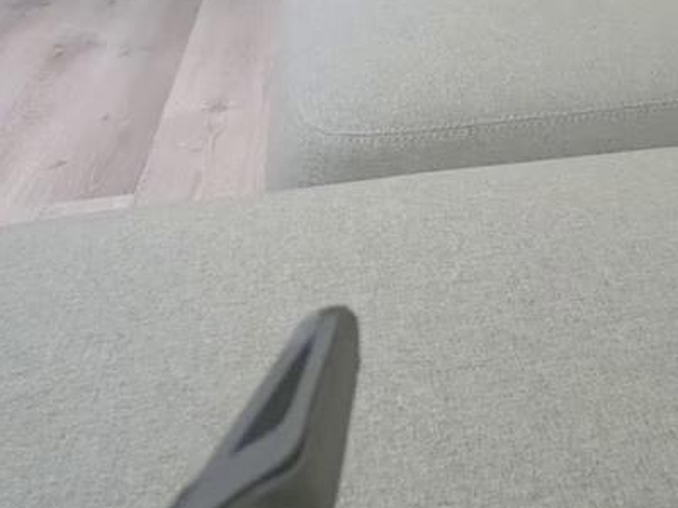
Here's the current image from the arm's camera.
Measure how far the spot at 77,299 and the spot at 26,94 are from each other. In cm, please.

151.7

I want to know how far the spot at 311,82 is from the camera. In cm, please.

75.3

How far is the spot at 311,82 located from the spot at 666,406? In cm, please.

52.5

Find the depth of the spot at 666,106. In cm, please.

64.9

